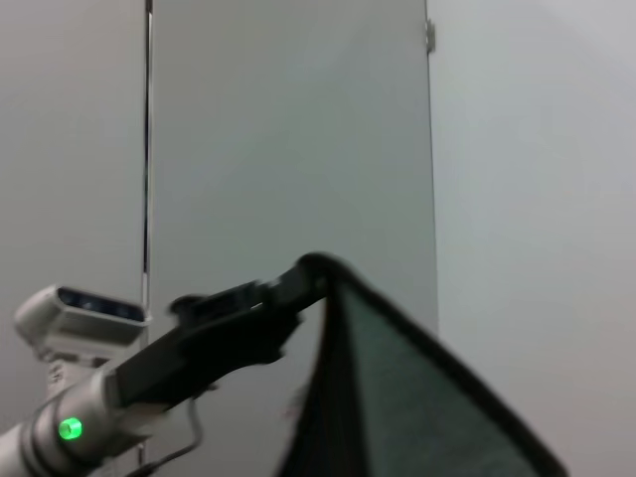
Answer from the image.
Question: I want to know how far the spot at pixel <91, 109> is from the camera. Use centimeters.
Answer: It's 70.7 centimeters away.

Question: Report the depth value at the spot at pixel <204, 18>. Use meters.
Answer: That's 0.774 meters.

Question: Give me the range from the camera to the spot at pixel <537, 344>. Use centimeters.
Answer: That's 71.8 centimeters.

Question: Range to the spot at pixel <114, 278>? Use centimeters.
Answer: Approximately 67.8 centimeters.

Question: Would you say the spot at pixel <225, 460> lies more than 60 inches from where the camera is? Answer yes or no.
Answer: No.

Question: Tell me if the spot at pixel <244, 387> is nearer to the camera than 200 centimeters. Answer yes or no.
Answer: Yes.

